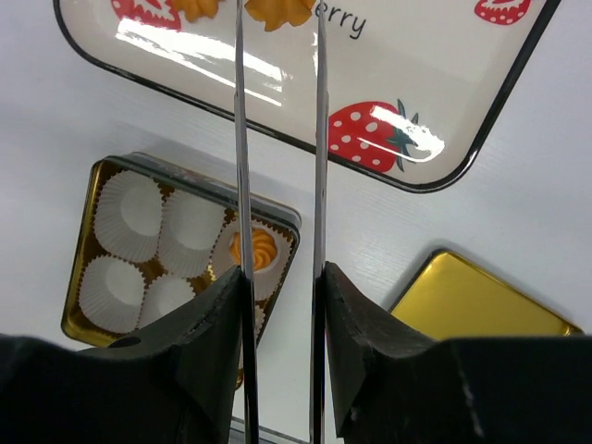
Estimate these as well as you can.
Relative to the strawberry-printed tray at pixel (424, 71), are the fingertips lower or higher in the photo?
lower
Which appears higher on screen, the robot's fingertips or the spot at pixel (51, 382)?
the robot's fingertips
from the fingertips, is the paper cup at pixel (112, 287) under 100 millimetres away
no
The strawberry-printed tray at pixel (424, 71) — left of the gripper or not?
no
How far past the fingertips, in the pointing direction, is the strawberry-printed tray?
200 millimetres
